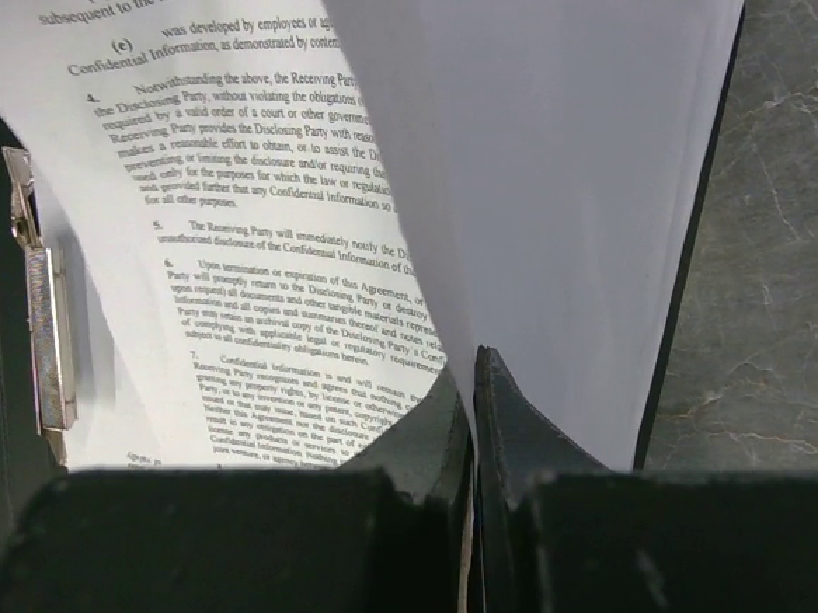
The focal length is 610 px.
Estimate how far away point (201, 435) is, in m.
0.227
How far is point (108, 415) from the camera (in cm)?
23.7
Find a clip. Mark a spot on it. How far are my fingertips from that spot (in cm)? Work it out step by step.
Where the fingertips would meet: pixel (476, 361), depth ≈ 14.9 cm
Clip: pixel (52, 358), depth ≈ 22.1 cm
Forward = object depth − fingertip depth = 22.1 − 14.9 = 7.2 cm
Right of the fingertips ≈ -15.7 cm
Down from the fingertips ≈ 0.8 cm
Distance = √(forward² + right² + down²) = √(7.2² + (-15.7)² + 0.8²) = 17.3 cm
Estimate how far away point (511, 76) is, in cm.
16.8
